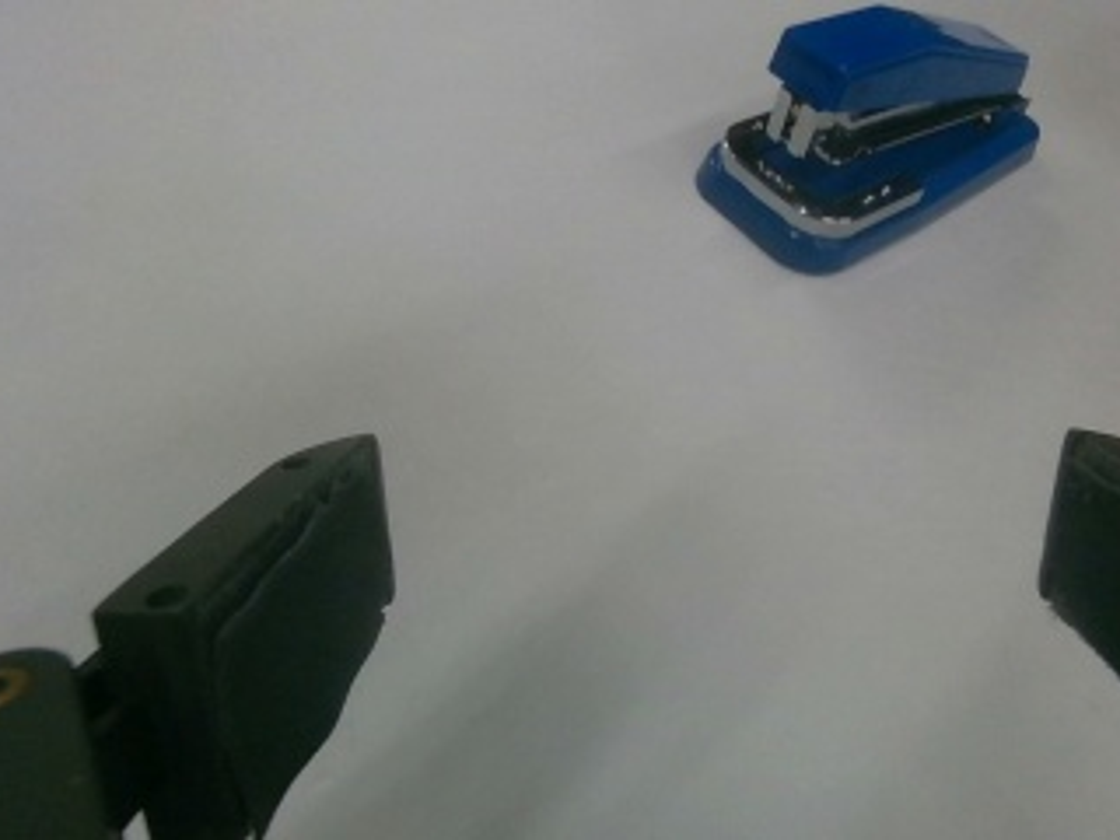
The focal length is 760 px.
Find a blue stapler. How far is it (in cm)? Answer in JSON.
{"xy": [894, 131], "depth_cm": 23.1}
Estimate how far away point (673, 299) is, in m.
0.211
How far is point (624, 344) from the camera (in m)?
0.199
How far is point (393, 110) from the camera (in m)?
0.243
